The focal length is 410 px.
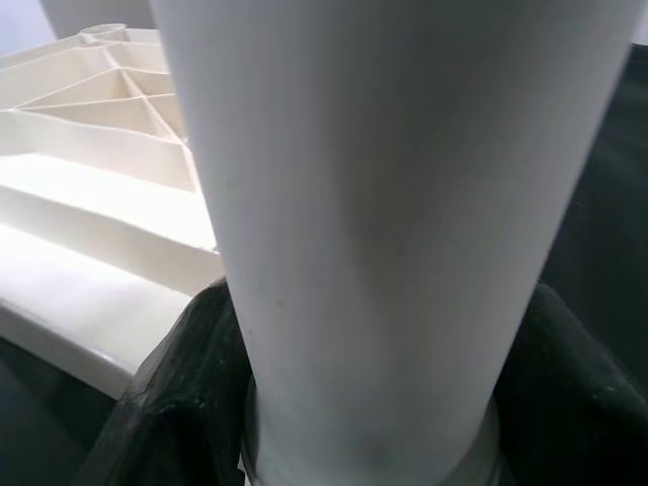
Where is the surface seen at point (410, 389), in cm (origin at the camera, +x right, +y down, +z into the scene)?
(1.1, 1.9, 5.1)

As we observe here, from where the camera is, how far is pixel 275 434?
0.200 ft

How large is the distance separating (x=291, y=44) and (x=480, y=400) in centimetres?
5.3

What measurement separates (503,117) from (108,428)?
0.07 metres

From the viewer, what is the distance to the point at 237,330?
2.57 inches

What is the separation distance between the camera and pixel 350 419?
0.177 ft

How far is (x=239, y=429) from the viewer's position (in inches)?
2.51

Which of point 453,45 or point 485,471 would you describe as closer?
point 453,45

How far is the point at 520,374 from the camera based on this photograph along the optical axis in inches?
2.41

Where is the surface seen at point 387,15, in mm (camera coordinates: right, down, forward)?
(6, -22, 40)

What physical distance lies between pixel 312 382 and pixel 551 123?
0.04m

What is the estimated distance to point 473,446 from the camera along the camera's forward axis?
6.1cm

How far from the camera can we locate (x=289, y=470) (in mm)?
61

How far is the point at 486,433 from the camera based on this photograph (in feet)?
0.21

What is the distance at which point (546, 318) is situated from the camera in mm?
62

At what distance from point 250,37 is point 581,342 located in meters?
0.06

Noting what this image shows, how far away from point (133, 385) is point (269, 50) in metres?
0.05

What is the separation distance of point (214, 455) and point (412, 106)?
0.171ft

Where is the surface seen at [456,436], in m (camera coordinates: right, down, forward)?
(0.019, 0.028, 0.057)
